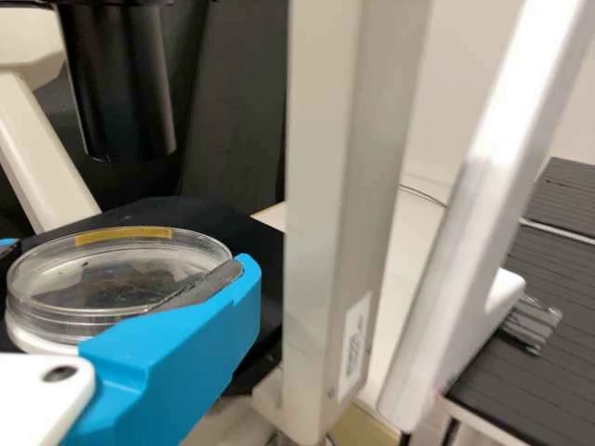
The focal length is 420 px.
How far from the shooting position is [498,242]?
0.588 feet

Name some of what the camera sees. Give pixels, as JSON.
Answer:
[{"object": "petri dish", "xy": [93, 269]}]

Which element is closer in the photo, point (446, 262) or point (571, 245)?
point (446, 262)

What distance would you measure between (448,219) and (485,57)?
21.14 inches

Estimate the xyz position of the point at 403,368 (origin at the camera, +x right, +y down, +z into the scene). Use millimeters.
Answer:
(48, 65, 188)

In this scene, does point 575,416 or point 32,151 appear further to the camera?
point 32,151

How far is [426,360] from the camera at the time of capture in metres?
0.18

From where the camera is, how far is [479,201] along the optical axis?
0.16m

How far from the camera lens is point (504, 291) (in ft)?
0.81

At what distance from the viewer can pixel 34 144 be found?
300 mm

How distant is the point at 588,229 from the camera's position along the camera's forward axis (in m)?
0.41

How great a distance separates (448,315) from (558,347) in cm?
13.1

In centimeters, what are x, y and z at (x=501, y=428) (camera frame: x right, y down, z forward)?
(10.0, 10.1, 20.5)

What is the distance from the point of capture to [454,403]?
0.701 feet

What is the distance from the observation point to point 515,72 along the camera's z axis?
15.4 centimetres

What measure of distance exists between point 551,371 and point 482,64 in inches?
19.78

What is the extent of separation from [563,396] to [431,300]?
11.3cm
